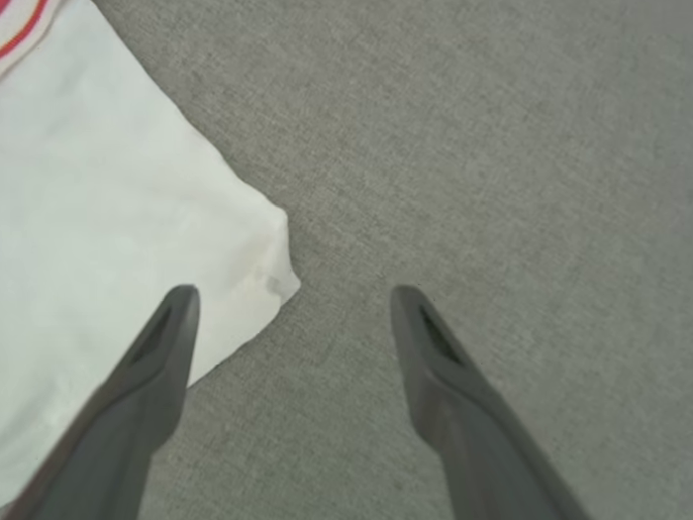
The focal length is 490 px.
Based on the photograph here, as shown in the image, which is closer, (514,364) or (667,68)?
(514,364)

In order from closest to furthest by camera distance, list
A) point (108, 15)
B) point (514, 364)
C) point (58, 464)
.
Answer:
point (58, 464)
point (108, 15)
point (514, 364)

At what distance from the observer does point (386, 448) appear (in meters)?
0.169

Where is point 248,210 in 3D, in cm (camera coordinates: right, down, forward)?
(-3.2, -1.7, 15.8)

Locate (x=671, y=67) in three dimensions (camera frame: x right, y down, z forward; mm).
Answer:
(147, -87, 234)

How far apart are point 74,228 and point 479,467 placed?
13.7 centimetres

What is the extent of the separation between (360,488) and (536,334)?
0.285 feet

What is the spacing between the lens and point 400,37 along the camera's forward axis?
191 mm

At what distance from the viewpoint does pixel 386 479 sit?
16.8 centimetres

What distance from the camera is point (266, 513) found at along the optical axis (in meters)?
0.156

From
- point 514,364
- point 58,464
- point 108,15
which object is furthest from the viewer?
point 514,364

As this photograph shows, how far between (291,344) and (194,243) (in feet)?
0.155

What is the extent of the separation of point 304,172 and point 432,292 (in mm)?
63

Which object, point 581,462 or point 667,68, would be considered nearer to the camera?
point 581,462

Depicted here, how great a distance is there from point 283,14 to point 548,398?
0.174m

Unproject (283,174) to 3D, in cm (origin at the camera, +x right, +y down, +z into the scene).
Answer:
(-2.2, -3.0, 16.9)

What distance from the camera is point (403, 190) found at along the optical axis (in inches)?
7.14

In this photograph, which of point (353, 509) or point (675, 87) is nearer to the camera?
point (353, 509)

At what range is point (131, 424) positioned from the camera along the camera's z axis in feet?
0.233

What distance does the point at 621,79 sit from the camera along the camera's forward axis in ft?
0.729

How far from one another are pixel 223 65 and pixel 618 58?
17.2 centimetres

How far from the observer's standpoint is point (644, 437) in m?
0.200

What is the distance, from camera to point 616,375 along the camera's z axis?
198 mm
